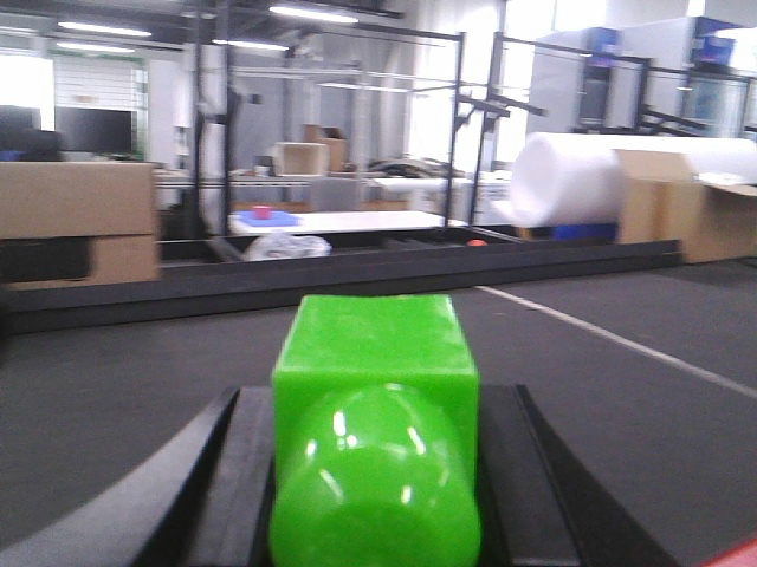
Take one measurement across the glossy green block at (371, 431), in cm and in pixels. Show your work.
Real size ≈ 3.3 cm
Edges: (276, 431), (476, 431)
Size in pixels = 476 - 276 = 200 px
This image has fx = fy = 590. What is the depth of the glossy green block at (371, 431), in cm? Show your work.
Depth = focal length * real size / size in pixels = 590 * 3.3 / 200 = 9.7 cm
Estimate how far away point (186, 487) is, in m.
0.089
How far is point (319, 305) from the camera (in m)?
0.130
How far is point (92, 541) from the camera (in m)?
0.075
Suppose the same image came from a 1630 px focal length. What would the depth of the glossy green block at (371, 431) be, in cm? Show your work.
Depth = focal length * real size / size in pixels = 1630 * 3.3 / 200 = 26.9 cm
